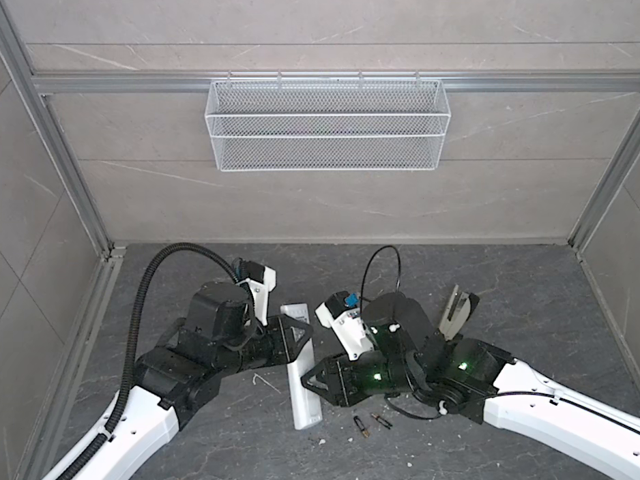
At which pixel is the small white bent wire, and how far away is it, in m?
(256, 375), 0.999 m
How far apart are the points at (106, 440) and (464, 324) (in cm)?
78.6
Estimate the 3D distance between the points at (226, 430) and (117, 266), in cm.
52.2
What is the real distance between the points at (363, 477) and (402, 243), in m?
0.59
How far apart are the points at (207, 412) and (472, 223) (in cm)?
76.6
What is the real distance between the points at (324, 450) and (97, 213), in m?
0.77
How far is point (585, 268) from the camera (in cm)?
124.5
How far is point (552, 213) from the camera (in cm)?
121.0
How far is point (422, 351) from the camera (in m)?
0.56
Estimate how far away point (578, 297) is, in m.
1.13
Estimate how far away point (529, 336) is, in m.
1.06
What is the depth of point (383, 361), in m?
0.62
